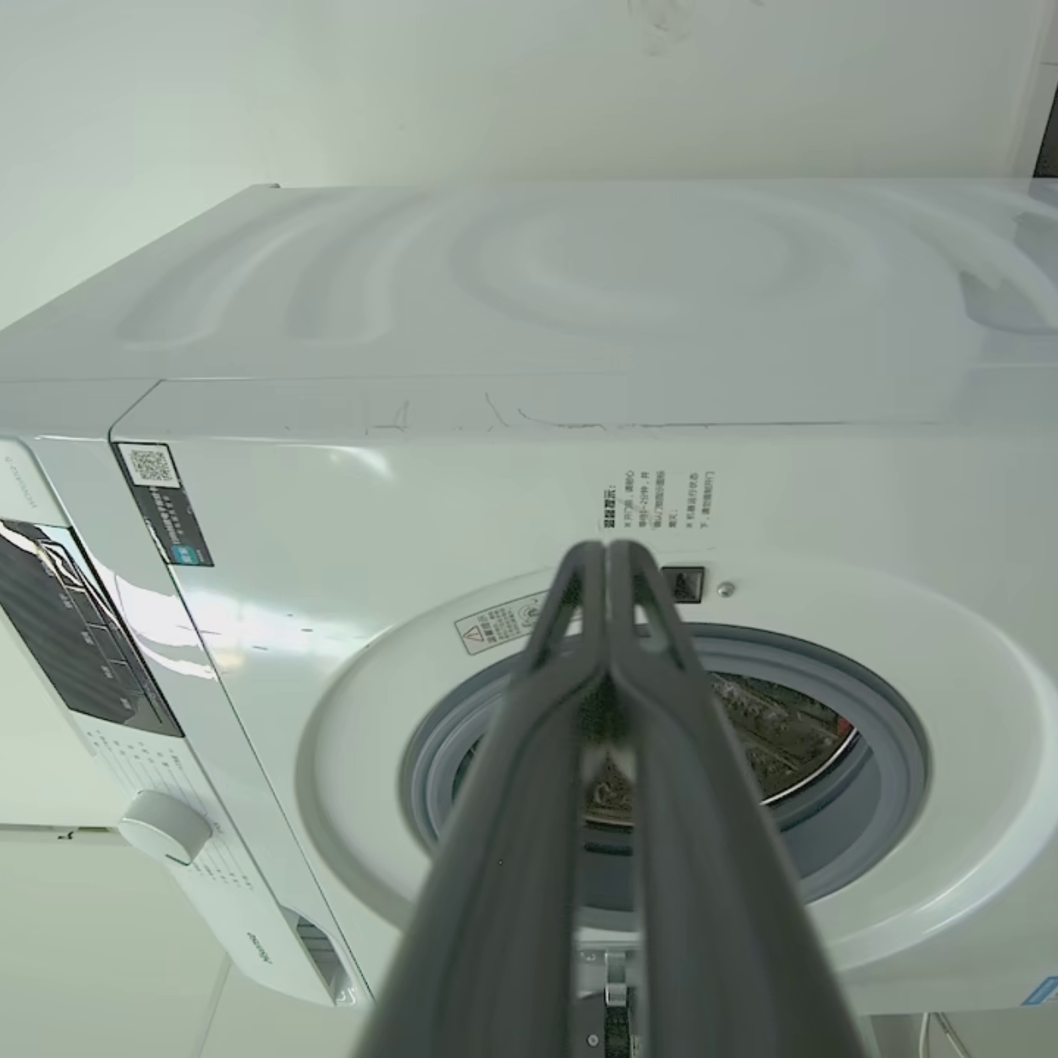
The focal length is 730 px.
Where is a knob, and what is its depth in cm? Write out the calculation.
Pixel: (163, 828)
Edges: (129, 810), (202, 847)
Span in the image = √((202 - 129)² + (847 - 810)²) = 82 px
Real span ≈ 5.3 cm
Distance from the camera = focal length × real span / span in the image = 730 × 5.3 / 82 = 47.2 cm
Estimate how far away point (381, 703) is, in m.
0.41
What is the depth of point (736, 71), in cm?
76.2
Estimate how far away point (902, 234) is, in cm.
56.8
